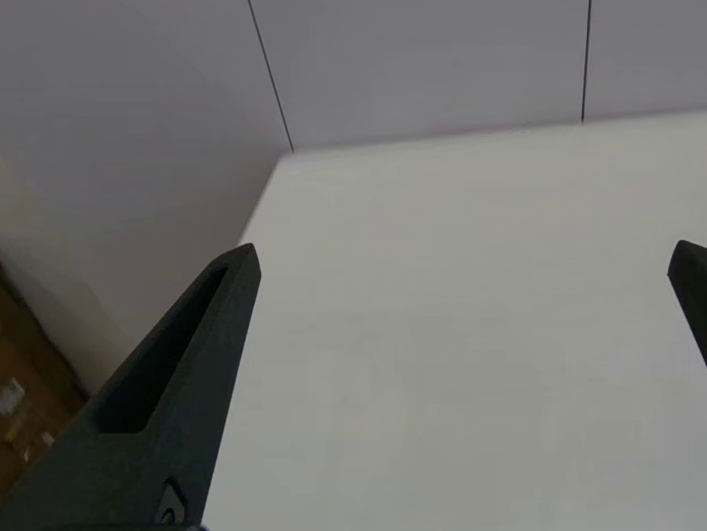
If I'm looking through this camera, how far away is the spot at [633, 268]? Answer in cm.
about 46.2 cm
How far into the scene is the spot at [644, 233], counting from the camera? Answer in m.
about 0.497 m
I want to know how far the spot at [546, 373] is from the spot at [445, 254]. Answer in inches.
about 6.9 in
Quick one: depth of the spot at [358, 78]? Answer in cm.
about 70.9 cm
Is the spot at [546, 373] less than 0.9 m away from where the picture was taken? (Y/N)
Y
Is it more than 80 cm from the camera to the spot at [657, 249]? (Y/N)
N
